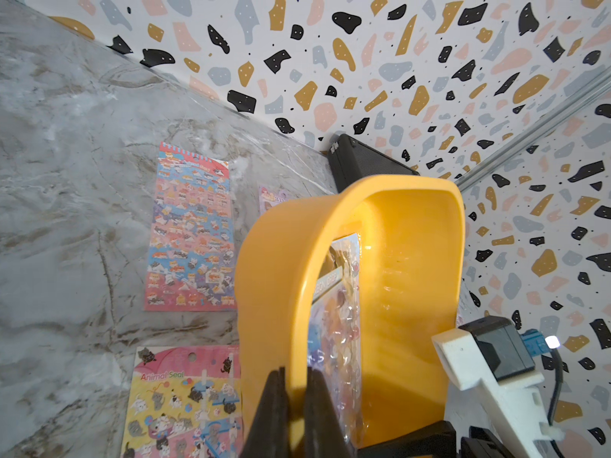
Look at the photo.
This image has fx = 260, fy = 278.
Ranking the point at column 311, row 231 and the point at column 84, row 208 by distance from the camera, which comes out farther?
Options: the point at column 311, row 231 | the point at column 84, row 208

the point at column 84, row 208

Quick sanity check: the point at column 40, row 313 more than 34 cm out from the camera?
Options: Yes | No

No

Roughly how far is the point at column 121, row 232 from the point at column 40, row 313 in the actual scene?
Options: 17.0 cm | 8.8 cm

8.8 cm

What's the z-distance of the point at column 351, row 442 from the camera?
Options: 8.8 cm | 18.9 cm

18.9 cm

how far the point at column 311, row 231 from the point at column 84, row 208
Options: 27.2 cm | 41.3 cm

27.2 cm

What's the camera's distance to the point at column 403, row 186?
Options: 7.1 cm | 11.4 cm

11.4 cm

